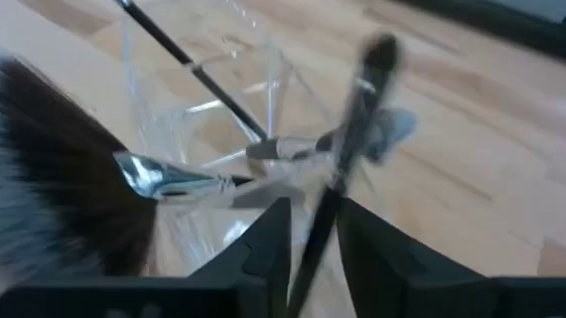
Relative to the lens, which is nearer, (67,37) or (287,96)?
(287,96)

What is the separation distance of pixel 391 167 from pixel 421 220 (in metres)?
0.04

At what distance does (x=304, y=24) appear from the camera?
0.30 metres

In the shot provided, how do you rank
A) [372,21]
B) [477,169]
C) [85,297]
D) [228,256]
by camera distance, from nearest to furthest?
1. [85,297]
2. [228,256]
3. [477,169]
4. [372,21]

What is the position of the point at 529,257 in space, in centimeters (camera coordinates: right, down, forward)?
(13.9, 5.5, 18.4)

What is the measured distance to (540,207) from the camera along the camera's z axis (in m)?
0.20

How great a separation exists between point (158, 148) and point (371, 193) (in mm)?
141

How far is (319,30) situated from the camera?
29.7 cm

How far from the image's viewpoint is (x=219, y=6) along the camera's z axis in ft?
1.03

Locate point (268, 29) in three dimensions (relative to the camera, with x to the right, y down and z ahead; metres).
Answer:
(-0.013, -0.117, 0.295)

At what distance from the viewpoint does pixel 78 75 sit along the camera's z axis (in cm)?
25.6

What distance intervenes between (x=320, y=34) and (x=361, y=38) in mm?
36

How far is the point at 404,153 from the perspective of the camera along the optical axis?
22.2cm

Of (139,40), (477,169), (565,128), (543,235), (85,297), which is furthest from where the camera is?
(139,40)

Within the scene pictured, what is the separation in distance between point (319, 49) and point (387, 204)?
0.15 m

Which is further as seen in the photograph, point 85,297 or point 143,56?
point 143,56

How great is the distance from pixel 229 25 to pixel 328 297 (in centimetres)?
24.3

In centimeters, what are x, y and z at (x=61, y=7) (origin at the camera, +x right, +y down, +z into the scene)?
(-21.1, -14.5, 30.7)

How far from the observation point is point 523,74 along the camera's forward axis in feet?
0.89

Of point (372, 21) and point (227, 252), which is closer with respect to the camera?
point (227, 252)

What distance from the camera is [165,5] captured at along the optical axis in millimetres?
313

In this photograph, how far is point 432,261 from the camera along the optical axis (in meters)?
0.07

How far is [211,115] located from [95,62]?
116 millimetres
